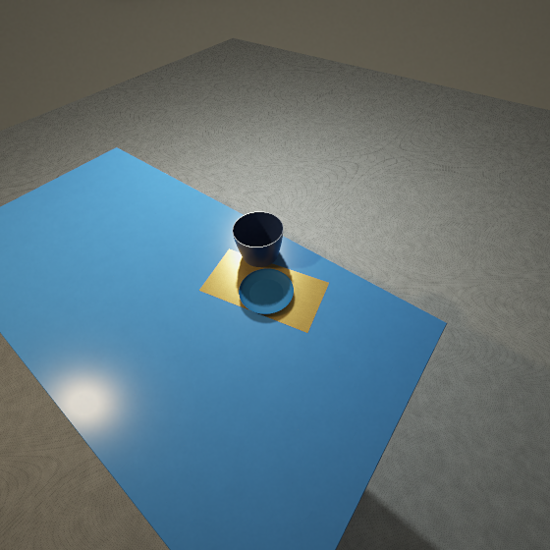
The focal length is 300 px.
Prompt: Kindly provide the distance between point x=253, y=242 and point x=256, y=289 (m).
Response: 0.239

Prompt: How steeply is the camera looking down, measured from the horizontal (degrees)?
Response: 53

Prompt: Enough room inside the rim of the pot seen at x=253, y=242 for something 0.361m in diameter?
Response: no

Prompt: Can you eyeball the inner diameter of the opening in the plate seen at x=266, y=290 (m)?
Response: 0.196

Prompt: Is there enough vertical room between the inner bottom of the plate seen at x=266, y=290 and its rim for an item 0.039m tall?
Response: no

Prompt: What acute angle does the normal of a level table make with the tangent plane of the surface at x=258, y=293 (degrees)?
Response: 90

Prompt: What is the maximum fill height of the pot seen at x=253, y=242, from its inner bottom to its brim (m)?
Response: 0.134

